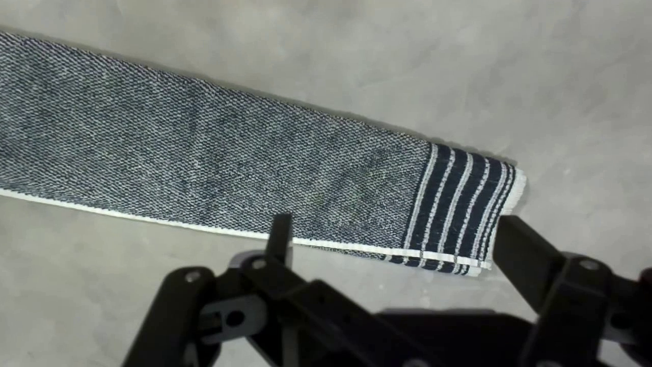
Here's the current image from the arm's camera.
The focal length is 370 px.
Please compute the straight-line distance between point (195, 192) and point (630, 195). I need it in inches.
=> ~19.3 in
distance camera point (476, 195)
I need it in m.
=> ~0.397 m
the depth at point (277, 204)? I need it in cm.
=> ~38.5 cm
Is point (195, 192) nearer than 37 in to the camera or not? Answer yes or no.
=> Yes
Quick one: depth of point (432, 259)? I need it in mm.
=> ~416 mm
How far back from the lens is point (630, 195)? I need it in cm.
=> ~43.7 cm
